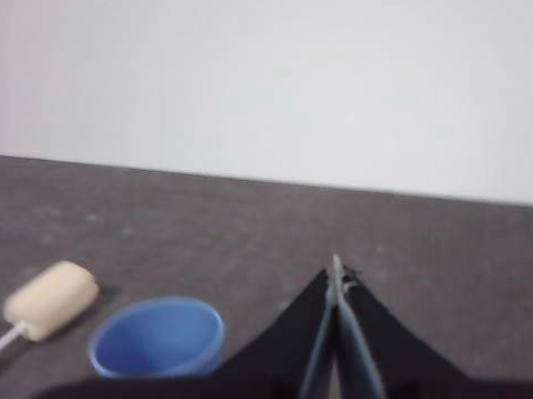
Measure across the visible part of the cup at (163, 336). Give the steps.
Actual size ≈ 8.8 cm
Opposite edges: (92, 336), (224, 336)
Apparent size = 224 − 92 = 132 px
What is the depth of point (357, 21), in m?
0.70
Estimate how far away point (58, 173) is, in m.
0.87
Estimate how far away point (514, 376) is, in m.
0.44
